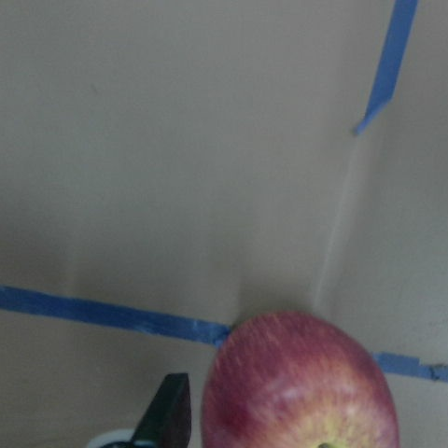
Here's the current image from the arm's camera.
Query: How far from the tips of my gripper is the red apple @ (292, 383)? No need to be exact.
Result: I estimate 3 cm.
